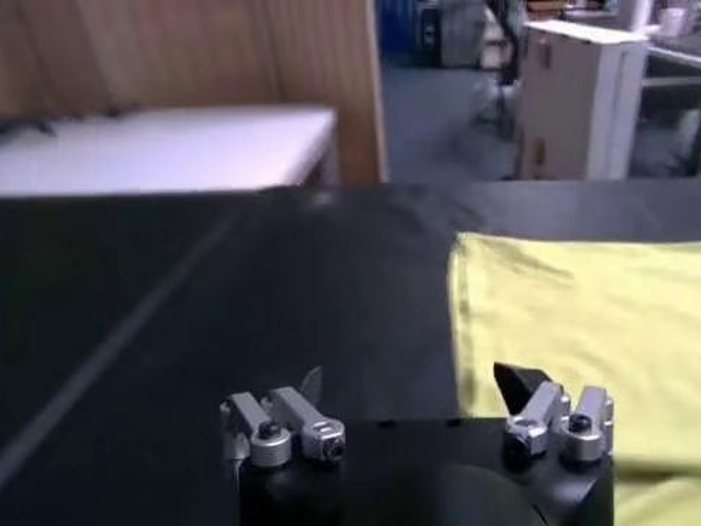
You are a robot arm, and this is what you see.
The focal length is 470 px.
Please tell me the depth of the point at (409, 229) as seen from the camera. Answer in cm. 53.4 centimetres from the camera.
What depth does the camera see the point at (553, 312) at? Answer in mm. Its depth is about 389 millimetres.
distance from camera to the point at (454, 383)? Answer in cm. About 33.6 centimetres from the camera.
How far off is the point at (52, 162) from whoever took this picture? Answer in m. The point at (52, 162) sits about 0.872 metres away.
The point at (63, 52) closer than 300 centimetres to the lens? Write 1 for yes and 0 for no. 1
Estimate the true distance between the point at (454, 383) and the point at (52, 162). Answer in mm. It's about 847 millimetres.
